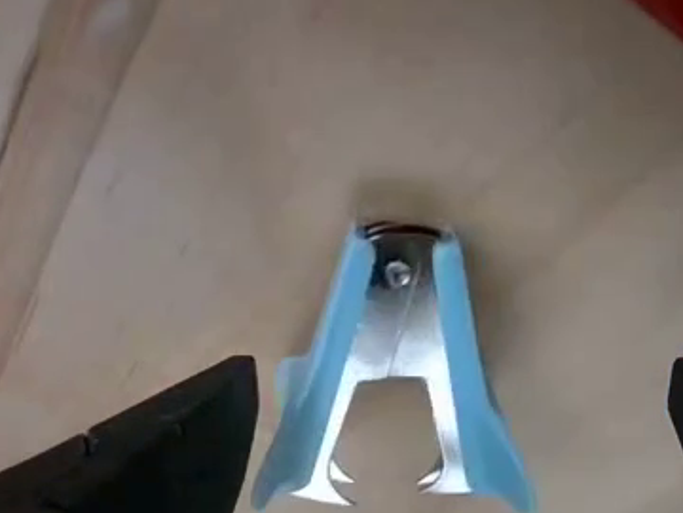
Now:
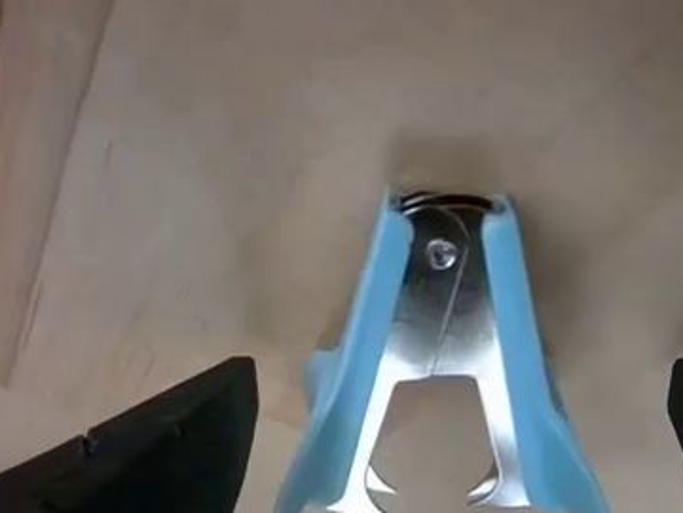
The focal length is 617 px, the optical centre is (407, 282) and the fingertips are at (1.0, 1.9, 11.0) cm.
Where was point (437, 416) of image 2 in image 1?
[392, 411]
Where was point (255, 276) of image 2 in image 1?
[235, 291]
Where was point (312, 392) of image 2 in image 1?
[283, 391]
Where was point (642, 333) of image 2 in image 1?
[570, 342]
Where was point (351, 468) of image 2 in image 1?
[317, 458]
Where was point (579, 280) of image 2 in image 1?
[514, 297]
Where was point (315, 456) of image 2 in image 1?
[287, 448]
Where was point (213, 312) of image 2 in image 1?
[193, 323]
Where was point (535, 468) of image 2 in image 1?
[475, 459]
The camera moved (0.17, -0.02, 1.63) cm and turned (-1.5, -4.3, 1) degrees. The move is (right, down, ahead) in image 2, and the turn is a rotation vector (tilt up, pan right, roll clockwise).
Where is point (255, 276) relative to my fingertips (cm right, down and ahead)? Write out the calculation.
Match in image 1: (235, 291)
Lens distortion: small
Without the rotation = (235, 291) rotated by (1.5, 4.3, -1) degrees = (284, 277)
Parallax in x = 284 - 255 = 29 px
Pixels from centre = 284 - 407 = -123 px
Depth = (focal length · move right - pixels from centre · move ahead) / parallax = (617 · 0.17 - (-123) · 1.63) / 29 = (104.89 - (-200.49)) / 29 = 305.38 / 29 = 10.5 cm
Right of the camera = (x - centre x) · depth / focal length = (255 - 407) · 10.5 / 617 = -2.6 cm
Down from the camera = (y - centre y) · depth / focal length = (276 - 282) · 10.5 / 617 = -0.1 cm
From the fingertips = (right, down, depth) - fingertips = (-2.6, -0.1, 10.5) - (1.0, 1.9, 11.0) = (-3.6, -2.0, -0.5) cm
Between the fingers? no
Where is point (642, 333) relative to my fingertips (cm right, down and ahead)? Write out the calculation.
Match in image 1: (570, 342)
Lens distortion: small
Without the rotation = (570, 342) rotated by (1.5, 4.3, -1) degrees = (621, 324)
Parallax in x = 621 - 642 = -21 px
Pixels from centre = 621 - 407 = 214 px
Depth = (focal length · move right - pixels from centre · move ahead) / parallax = (617 · 0.17 - 214 · 1.63) / (-21) = (104.89 - 348.82) / (-21) = -243.93 / (-21) = 11.6 cm
Right of the camera = (x - centre x) · depth / focal length = (642 - 407) · 11.6 / 617 = 4.4 cm
Down from the camera = (y - centre y) · depth / focal length = (333 - 282) · 11.6 / 617 = 1.0 cm
From the fingertips = (right, down, depth) - fingertips = (4.4, 1.0, 11.6) - (1.0, 1.9, 11.0) = (3.4, -0.9, 0.6) cm
Between the fingers? maybe
